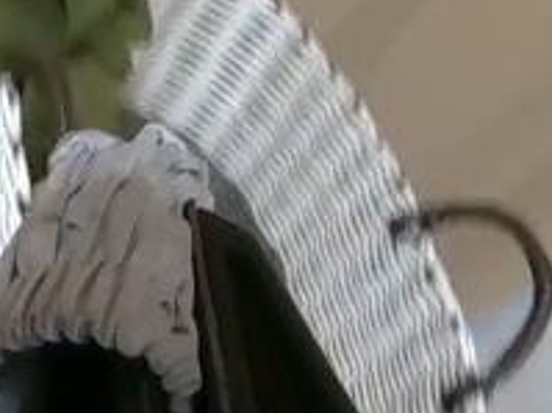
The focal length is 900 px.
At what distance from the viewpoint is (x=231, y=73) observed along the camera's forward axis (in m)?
0.747

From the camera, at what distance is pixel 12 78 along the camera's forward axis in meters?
0.442

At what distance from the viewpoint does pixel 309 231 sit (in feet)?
2.278

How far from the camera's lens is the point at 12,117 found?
1.392 feet

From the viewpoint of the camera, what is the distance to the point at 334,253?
0.667m

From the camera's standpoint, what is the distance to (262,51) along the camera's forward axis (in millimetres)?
729

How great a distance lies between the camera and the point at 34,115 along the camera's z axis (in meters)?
0.440

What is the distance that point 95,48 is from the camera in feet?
1.600

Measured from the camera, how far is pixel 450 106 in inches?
39.22
